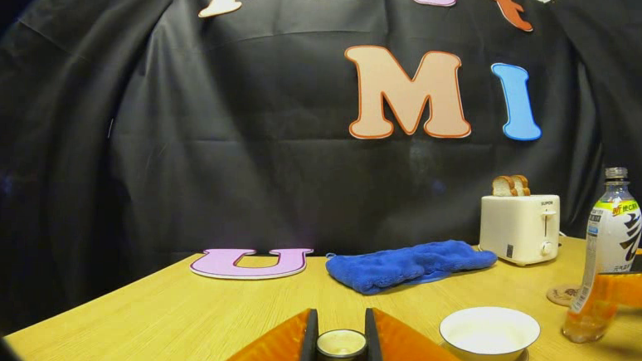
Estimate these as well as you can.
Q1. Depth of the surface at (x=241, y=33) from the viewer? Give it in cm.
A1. 72.8 centimeters

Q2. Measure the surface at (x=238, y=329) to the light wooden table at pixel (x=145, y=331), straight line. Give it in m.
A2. 0.117 meters

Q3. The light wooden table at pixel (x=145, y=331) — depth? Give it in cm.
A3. 20.7 centimeters

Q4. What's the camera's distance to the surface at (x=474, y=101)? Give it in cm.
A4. 70.0 centimeters

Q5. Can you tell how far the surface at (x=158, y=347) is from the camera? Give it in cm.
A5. 18.1 centimeters

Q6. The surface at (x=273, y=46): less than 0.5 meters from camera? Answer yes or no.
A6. no

